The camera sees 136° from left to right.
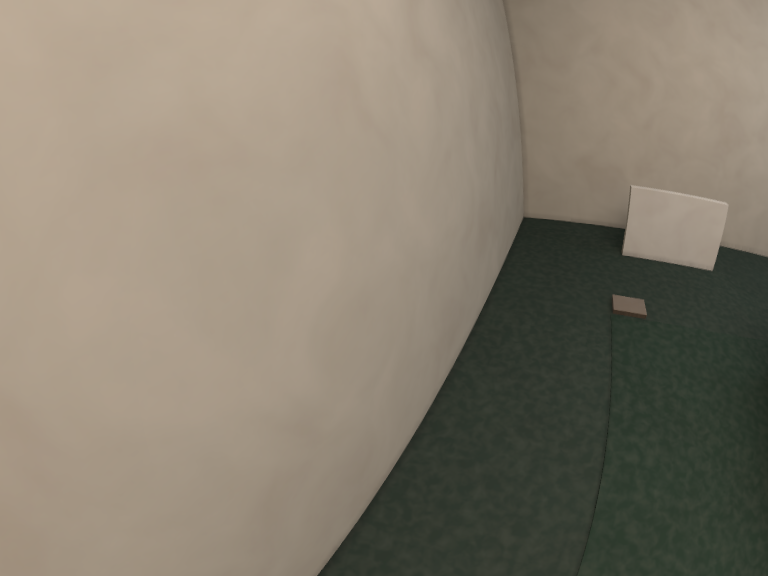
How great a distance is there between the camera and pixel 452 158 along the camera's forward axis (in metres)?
1.16

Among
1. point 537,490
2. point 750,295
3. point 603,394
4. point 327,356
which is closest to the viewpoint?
point 327,356

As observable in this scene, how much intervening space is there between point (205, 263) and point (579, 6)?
3.08 meters

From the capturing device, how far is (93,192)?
0.26 metres

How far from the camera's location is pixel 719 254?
5.675 ft

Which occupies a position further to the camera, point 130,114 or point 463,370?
point 463,370

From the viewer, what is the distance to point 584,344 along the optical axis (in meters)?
1.43

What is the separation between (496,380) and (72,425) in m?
1.48

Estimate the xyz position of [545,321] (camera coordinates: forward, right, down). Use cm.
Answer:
(164.1, 89.7, 18.6)

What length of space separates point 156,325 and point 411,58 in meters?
0.95

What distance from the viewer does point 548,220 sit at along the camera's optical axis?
275.0 centimetres

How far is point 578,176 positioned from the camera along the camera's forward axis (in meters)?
2.40

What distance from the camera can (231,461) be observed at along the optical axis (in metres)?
0.49

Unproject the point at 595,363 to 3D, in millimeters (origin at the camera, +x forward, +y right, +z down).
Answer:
(1309, 1024, 365)

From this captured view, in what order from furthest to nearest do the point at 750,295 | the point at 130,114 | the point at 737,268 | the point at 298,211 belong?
the point at 737,268 > the point at 750,295 > the point at 298,211 > the point at 130,114

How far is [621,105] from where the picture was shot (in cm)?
185.1

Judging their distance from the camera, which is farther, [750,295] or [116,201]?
[750,295]

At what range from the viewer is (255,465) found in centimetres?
54.4

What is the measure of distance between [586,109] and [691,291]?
1657 mm

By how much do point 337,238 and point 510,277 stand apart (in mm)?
1688

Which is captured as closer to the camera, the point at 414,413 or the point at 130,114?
the point at 130,114

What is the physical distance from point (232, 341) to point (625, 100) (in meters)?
3.04

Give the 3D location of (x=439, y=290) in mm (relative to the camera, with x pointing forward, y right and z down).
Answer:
(1214, 210, 9)
